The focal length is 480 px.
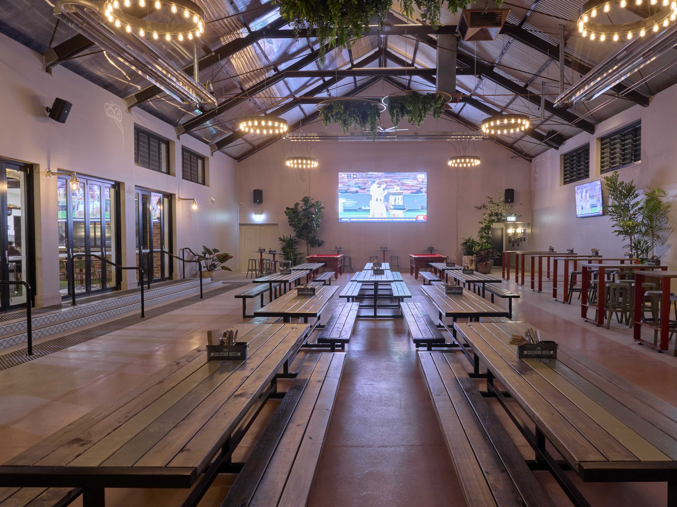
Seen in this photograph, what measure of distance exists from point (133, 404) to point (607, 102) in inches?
469

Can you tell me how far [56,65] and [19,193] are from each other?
2.17m

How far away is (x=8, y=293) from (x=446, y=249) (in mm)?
13190

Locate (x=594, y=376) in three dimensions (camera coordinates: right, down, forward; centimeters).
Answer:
(129, 62, 230)

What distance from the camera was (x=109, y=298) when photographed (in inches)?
343

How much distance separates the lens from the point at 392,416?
3.28 metres

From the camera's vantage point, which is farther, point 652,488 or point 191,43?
point 191,43

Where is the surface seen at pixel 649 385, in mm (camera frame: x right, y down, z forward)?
(2574, 1096, 3736)

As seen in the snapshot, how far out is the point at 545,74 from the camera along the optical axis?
1054cm

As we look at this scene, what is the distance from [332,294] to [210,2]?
5.95 meters

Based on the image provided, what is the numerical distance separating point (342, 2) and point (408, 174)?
13.8 meters

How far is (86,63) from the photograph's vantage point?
875cm

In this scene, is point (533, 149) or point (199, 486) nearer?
point (199, 486)

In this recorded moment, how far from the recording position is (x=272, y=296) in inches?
331

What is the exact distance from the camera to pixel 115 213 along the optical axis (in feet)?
34.0

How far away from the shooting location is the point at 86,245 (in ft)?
30.2

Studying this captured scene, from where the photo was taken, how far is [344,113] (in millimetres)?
8525

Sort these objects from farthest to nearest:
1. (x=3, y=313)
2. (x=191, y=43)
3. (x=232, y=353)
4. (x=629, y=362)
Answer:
(x=191, y=43)
(x=3, y=313)
(x=629, y=362)
(x=232, y=353)

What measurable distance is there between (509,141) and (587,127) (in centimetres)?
432

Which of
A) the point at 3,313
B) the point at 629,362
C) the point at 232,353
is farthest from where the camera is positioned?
the point at 3,313

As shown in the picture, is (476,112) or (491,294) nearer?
(491,294)

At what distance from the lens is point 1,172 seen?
289 inches

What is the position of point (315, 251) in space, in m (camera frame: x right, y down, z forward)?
(-0.80, -0.05, 17.69)
